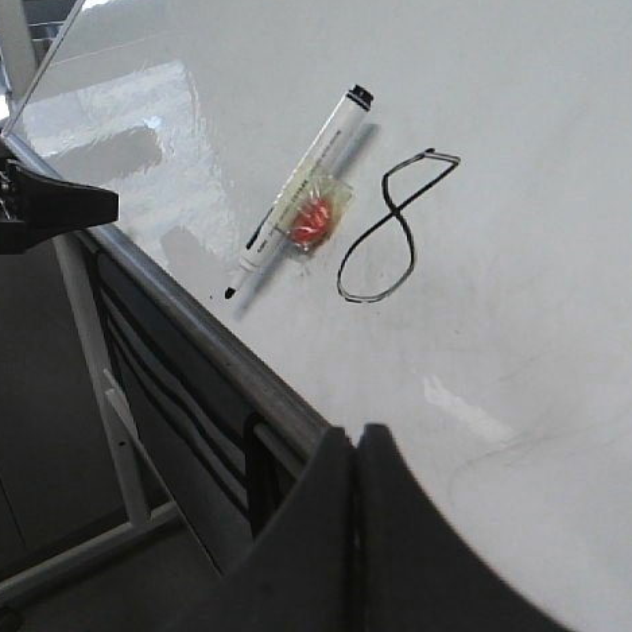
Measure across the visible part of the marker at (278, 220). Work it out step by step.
True size ≈ 14.9 cm
Opposite edges: (227, 298), (365, 90)
Size in the image = √((365 − 227)² + (298 − 90)²) = 250 px
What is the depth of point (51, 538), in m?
1.261
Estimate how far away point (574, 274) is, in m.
0.259
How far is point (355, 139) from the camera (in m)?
0.377
